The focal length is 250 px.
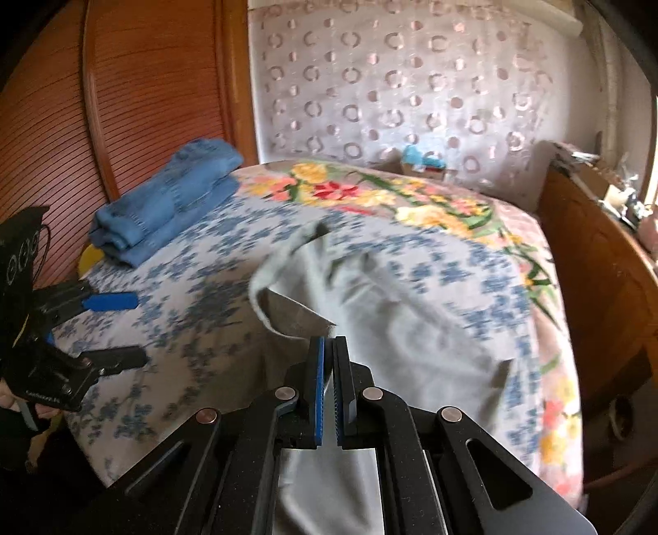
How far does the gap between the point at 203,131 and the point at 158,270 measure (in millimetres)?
926

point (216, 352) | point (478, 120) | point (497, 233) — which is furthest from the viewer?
point (478, 120)

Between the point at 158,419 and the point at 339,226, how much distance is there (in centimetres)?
27.2

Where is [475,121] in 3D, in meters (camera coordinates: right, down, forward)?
(1.076, -1.170, 1.329)

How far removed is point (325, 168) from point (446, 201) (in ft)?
1.920

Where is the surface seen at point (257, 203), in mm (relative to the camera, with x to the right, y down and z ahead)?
(-104, -132, 390)

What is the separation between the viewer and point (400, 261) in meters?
0.259

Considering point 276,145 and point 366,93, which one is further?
point 276,145

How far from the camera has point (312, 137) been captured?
1870mm

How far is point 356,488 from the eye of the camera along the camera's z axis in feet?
0.387

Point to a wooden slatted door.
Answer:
(123, 95)

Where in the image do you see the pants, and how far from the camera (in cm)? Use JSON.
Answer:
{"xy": [411, 329], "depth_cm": 19.4}

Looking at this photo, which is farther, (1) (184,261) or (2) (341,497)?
(1) (184,261)

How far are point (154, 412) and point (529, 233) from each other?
1.196 metres

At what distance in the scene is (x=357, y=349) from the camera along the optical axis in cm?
18.8

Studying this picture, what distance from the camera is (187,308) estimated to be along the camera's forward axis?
0.738 ft

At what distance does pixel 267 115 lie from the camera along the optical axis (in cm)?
184.0

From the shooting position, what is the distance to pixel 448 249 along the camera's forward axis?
281 mm

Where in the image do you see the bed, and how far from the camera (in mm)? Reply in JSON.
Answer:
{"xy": [198, 329], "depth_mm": 206}

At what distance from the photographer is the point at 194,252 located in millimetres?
294
